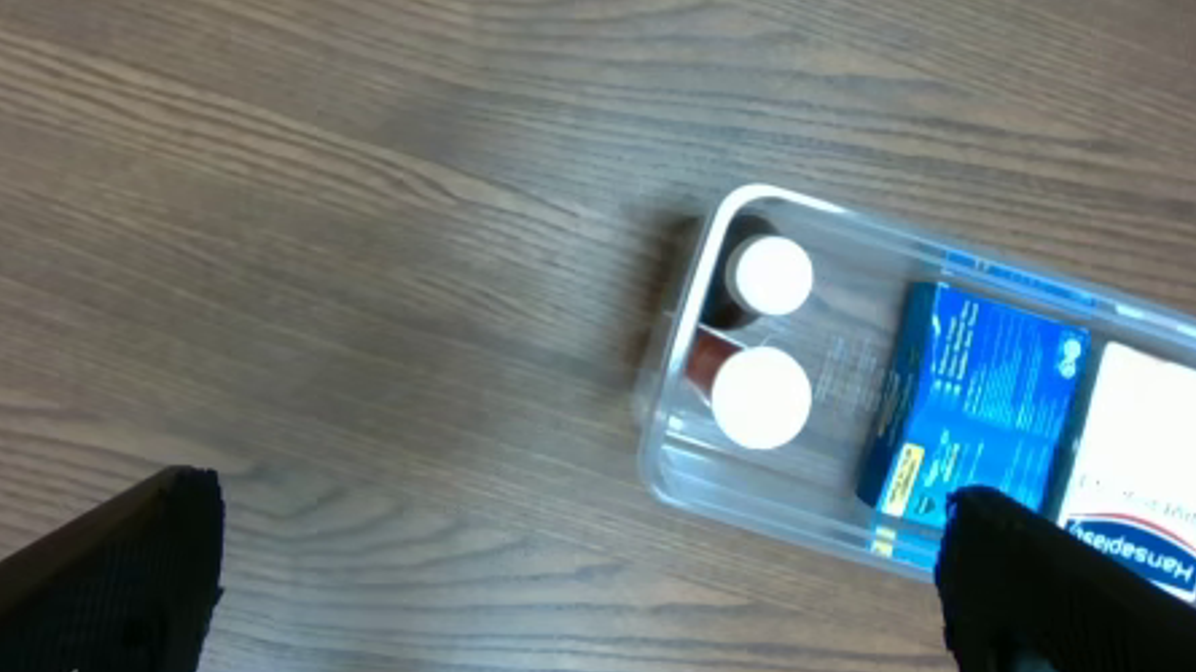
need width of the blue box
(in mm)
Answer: 82mm
